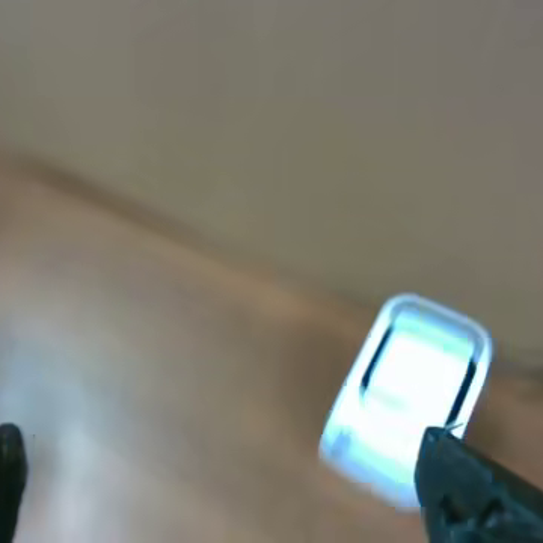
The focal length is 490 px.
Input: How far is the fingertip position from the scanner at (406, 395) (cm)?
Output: Close to 31.8 cm.
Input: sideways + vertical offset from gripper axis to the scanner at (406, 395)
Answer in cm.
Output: Move 14.0 cm to the right and 17.1 cm down.
